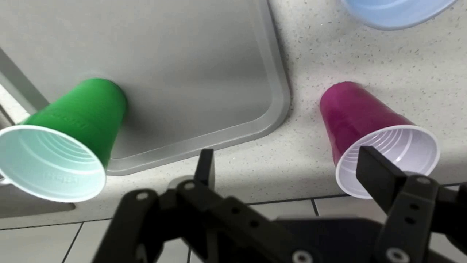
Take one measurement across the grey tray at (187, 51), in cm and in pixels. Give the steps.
Actual size: about 32.0 cm
Edge pixels: (5, 87), (288, 87)
Size in pixels = 288 - 5 = 283 px
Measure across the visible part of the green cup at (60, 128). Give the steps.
Actual size: about 10.7 cm
Edge pixels: (41, 197), (71, 90)
Size in pixels = sqrt((71 - 41)^2 + (197 - 90)^2) = 111 px
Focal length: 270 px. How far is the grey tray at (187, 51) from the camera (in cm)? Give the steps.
Depth = focal length * actual size / size in pixels = 270 * 32.0 / 283 = 30.5 cm
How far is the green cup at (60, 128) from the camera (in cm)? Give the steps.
Depth = focal length * actual size / size in pixels = 270 * 10.7 / 111 = 26.0 cm
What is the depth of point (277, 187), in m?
0.433
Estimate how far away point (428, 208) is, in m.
0.089
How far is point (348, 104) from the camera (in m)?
0.278
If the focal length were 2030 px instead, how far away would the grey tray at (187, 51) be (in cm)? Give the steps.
Depth = focal length * actual size / size in pixels = 2030 * 32.0 / 283 = 229.5 cm
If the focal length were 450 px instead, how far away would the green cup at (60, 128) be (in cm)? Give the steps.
Depth = focal length * actual size / size in pixels = 450 * 10.7 / 111 = 43.4 cm
